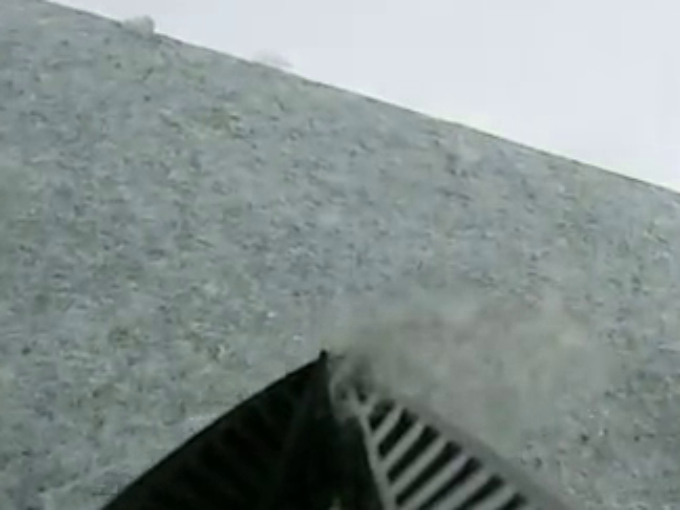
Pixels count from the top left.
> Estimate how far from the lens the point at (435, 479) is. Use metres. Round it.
0.11
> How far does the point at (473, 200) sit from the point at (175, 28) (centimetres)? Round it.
16
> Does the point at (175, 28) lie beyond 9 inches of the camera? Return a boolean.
True
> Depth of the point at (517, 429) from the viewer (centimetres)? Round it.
31
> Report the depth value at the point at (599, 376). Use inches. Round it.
14
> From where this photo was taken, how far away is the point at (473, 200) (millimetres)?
413
